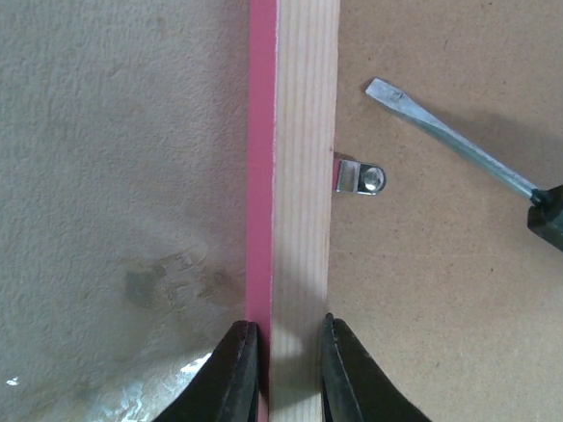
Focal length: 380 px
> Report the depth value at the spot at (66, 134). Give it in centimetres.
Approx. 8.0 centimeters.
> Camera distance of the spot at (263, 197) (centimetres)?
Approx. 8.4 centimeters.
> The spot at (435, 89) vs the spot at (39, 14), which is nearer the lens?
The spot at (39, 14).
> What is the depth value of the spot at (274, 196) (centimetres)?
Approx. 7.8 centimeters.
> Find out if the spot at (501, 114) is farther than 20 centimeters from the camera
Nope.
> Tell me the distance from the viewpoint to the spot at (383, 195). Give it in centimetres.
Approx. 10.7 centimeters.
